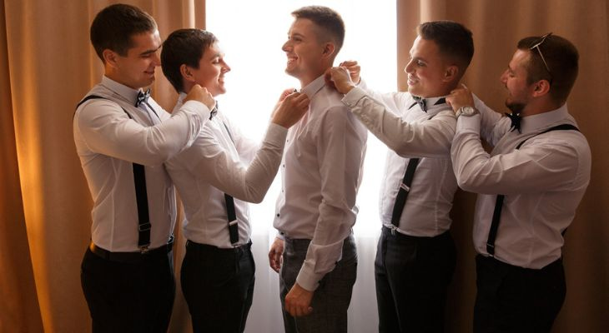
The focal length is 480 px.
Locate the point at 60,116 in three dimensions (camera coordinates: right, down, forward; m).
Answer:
(-1.36, -0.28, 2.68)

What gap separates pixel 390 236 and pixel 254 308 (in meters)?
0.99

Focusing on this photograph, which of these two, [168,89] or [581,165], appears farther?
[168,89]

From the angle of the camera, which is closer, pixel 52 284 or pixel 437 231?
pixel 437 231

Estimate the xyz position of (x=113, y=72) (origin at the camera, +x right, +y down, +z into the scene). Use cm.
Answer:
(-78, -39, 196)

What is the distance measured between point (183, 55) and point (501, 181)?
1.36 meters

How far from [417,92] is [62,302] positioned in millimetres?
2268

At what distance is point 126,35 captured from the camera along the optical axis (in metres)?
1.92

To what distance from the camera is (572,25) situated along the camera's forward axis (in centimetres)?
243

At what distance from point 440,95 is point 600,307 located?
1.45 metres

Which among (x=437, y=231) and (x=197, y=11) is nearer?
(x=437, y=231)

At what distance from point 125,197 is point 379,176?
1357 millimetres

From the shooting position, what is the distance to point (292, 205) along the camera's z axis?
191 cm

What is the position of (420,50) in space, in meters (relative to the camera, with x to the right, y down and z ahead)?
(0.51, -0.51, 2.13)

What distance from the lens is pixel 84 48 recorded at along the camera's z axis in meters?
2.66

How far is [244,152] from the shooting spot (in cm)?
228

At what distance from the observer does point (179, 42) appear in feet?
6.54

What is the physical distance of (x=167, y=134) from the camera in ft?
5.80

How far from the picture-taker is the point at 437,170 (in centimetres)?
210

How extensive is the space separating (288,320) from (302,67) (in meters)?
1.04

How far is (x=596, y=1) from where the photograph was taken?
95.3 inches
